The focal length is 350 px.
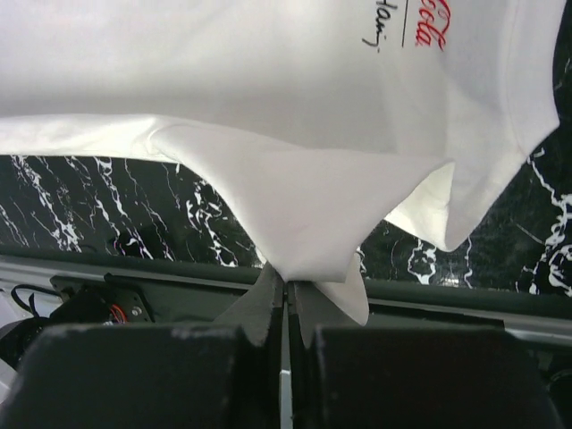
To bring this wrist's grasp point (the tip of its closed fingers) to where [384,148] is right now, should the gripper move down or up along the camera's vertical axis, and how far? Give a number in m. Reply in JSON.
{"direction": "up", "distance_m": 0.073}

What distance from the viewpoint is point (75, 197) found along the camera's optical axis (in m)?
0.449

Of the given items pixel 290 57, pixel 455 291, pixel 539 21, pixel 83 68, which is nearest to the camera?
pixel 539 21

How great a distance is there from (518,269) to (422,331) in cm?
30.2

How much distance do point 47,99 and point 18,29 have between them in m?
0.068

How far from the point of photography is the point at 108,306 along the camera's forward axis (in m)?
0.528

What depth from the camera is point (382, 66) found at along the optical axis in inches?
9.59

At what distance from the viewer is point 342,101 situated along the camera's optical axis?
265 mm

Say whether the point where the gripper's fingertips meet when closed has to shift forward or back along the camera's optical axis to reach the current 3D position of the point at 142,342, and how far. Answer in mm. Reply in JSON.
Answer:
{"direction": "back", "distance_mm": 116}

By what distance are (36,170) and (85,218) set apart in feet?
0.283

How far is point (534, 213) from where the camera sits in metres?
0.255

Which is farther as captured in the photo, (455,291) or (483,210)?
(455,291)

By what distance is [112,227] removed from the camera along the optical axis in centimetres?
45.1

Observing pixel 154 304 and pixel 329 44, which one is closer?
pixel 329 44

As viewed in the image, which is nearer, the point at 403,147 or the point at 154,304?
the point at 403,147

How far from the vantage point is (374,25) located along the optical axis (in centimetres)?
23.3

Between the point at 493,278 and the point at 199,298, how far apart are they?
1.102ft

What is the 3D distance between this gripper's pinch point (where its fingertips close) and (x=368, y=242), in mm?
187

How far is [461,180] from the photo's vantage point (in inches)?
10.27

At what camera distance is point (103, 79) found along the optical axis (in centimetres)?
33.7

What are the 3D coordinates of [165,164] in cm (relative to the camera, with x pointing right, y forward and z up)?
(-12.9, 36.4, 5.7)

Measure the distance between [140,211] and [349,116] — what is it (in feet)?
0.903

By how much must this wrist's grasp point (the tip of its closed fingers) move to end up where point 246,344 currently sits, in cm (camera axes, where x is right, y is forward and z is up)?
(-0.3, -10.8, 0.5)

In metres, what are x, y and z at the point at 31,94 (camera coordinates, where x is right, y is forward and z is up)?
(-0.286, 0.383, 0.137)

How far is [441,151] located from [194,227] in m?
0.266

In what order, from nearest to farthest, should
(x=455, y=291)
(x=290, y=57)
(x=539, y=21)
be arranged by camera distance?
1. (x=539, y=21)
2. (x=290, y=57)
3. (x=455, y=291)

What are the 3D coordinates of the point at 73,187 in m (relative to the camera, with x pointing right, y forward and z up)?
(-0.273, 0.439, 0.039)
